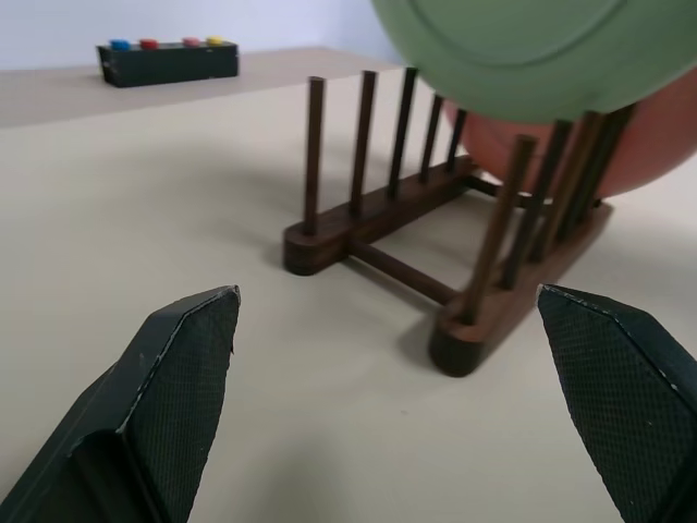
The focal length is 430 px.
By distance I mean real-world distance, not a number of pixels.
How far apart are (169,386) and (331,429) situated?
95 millimetres

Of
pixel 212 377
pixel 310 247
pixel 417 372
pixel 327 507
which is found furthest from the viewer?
pixel 310 247

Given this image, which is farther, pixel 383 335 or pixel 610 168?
pixel 610 168

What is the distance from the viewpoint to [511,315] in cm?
19.6

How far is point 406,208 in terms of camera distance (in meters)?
0.282

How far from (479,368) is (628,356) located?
120mm

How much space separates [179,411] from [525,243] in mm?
163

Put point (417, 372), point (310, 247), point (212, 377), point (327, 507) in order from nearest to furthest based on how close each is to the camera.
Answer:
1. point (212, 377)
2. point (327, 507)
3. point (417, 372)
4. point (310, 247)

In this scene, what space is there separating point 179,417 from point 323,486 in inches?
3.06

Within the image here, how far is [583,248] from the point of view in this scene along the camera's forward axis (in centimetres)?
27.2

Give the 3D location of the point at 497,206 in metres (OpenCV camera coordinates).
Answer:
(0.053, -0.020, 0.154)

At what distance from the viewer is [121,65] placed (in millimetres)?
483

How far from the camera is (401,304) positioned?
216 millimetres

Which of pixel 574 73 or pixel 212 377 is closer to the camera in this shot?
pixel 212 377

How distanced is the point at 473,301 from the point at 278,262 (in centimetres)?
11.0

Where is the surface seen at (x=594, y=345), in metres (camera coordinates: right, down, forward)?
(0.046, 0.015, 0.080)

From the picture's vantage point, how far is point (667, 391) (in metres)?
0.061

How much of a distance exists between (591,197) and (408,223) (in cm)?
11.1

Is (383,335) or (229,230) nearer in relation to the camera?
(383,335)

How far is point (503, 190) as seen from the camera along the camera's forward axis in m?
0.151

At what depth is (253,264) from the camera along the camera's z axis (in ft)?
0.758

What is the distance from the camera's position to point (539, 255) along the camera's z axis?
0.734ft

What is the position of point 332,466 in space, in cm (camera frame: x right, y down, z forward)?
(-0.5, 6.5, 13.7)
